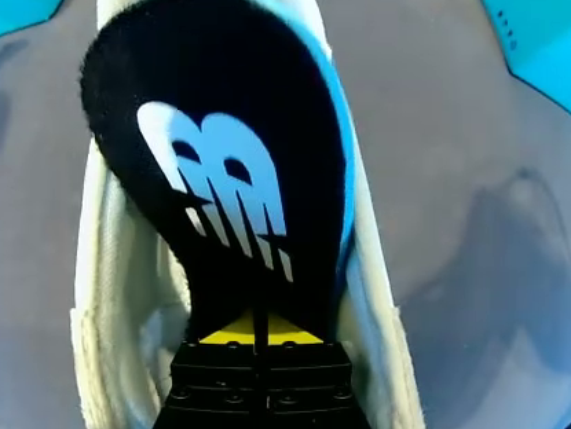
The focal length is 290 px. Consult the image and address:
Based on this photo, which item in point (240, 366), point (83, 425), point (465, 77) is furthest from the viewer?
point (465, 77)

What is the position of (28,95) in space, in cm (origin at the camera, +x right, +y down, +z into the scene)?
(-18.6, -8.7, 13.5)

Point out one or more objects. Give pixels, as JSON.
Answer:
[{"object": "insole", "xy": [218, 145]}]

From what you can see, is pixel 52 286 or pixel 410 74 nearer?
pixel 52 286

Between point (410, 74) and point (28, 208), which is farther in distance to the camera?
point (410, 74)

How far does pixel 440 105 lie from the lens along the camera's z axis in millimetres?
168

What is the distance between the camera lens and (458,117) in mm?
169

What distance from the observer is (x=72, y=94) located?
0.458 feet

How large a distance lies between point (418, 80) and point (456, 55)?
0.188ft

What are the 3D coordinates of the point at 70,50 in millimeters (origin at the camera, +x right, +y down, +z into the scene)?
(-153, -119, 141)

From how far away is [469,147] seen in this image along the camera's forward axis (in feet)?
0.552

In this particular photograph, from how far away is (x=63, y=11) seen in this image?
0.465 feet

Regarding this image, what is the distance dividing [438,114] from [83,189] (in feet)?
0.745

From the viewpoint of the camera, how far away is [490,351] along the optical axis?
160mm

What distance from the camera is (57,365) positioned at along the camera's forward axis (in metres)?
0.125

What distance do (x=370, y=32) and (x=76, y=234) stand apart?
230 millimetres

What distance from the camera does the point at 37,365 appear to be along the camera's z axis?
0.122 m

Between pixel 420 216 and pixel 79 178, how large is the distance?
202mm
